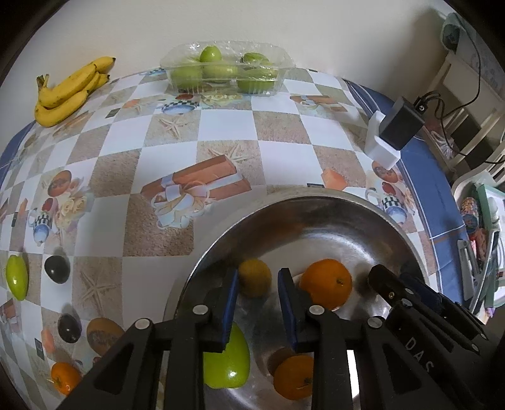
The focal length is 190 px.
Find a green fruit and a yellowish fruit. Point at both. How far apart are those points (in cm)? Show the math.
Green fruit: pixel (227, 362), depth ≈ 9.5 cm
Yellowish fruit: pixel (255, 278), depth ≈ 12.9 cm
Gap across the image ≈ 5.0 cm
Depth gap = 12.9 - 9.5 = 3.4 cm
Straight-line distance = √(gap across the image² + depth gap²) = √(5.0² + 3.4²) = 6.0 cm
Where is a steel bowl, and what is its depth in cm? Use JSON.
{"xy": [315, 220], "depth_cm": 16.0}
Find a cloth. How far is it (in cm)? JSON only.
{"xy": [220, 135], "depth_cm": 20.0}
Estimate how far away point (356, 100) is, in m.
0.298
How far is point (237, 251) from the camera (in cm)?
14.0
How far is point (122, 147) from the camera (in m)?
0.180
